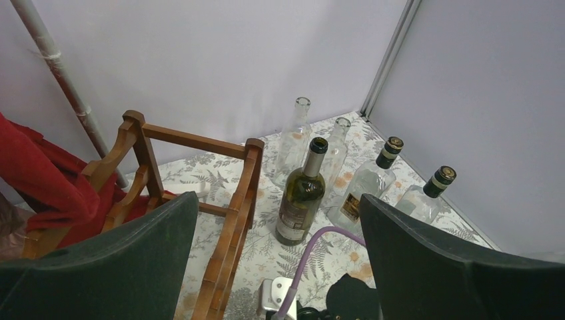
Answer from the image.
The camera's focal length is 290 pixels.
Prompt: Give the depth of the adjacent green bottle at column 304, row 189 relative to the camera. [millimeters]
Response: 499mm

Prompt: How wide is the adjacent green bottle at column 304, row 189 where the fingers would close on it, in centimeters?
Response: 6.9cm

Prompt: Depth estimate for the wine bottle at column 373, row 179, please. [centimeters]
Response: 53.4cm

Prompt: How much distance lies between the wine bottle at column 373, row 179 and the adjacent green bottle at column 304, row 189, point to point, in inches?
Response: 5.4in

